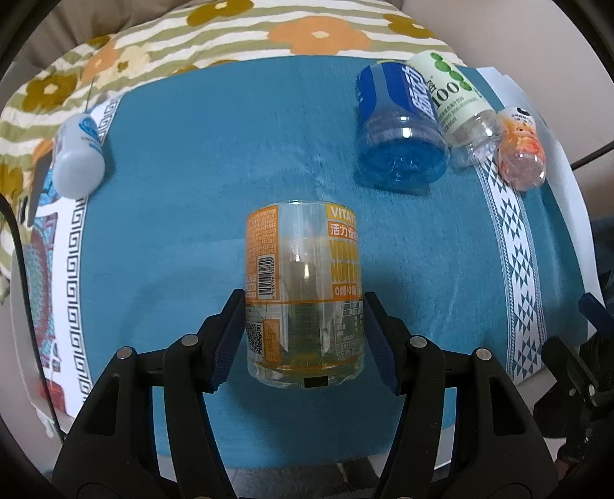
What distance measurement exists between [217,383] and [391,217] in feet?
0.51

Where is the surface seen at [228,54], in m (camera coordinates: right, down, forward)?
(-0.200, -0.483, 0.467)

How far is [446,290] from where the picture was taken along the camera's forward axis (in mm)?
157

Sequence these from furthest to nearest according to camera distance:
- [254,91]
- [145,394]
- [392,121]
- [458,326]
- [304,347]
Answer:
[254,91]
[458,326]
[392,121]
[304,347]
[145,394]

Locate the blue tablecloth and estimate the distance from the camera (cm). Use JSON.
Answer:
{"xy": [215, 192], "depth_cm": 17.2}

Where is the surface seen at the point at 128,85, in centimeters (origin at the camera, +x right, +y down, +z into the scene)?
(-54.3, -46.9, 46.2)

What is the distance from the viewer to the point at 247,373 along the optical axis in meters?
0.14

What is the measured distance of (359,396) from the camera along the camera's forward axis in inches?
5.33

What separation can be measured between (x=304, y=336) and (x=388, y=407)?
0.12 meters

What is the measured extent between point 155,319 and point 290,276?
13.1 centimetres

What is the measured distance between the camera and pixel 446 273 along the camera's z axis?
0.16m

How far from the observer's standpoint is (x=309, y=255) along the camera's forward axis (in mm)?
92

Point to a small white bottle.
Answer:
(79, 156)

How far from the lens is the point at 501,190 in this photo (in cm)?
18.3

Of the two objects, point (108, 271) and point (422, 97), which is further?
point (108, 271)

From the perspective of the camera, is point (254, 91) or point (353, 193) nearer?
point (353, 193)

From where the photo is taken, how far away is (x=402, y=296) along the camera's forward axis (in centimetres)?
15.5

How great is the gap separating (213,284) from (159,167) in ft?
0.39

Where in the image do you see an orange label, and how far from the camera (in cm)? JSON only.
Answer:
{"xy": [262, 246], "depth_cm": 9.8}

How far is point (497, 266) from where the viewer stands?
0.16m
